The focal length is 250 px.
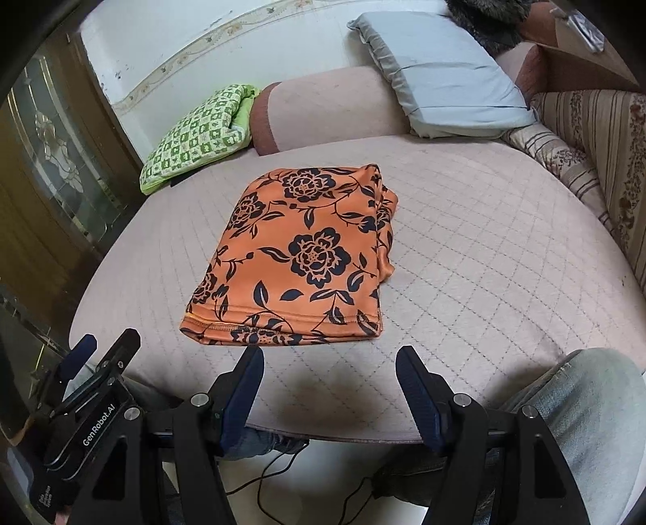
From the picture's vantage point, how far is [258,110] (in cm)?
65.5

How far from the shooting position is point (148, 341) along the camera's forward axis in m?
0.325

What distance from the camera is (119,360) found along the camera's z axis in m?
0.126

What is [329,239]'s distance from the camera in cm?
28.8

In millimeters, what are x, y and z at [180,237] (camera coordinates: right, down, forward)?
(-331, -110, 496)

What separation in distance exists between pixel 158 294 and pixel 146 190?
0.660 meters

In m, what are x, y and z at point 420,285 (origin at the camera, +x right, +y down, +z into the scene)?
(0.113, 0.000, 0.278)

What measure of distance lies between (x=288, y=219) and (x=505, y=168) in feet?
1.518

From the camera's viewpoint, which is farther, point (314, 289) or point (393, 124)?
point (393, 124)

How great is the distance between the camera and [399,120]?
0.565 m

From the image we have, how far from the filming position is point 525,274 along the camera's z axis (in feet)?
0.783

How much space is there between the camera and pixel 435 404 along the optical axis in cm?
7.3

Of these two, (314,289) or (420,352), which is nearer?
(420,352)

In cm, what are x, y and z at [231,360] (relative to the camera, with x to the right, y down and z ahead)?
(-11.3, 9.1, 27.9)

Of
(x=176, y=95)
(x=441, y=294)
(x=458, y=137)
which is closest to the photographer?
(x=441, y=294)

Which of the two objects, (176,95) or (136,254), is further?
(176,95)

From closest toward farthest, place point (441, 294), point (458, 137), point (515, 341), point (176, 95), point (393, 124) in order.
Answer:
point (515, 341)
point (441, 294)
point (458, 137)
point (393, 124)
point (176, 95)

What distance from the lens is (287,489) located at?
0.483 meters

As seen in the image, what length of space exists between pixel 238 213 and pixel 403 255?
0.811 feet

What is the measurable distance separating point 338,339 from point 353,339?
0.015 meters

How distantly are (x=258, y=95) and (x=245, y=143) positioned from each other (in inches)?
8.62

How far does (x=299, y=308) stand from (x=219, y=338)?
10.2 cm

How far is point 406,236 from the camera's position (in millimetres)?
334
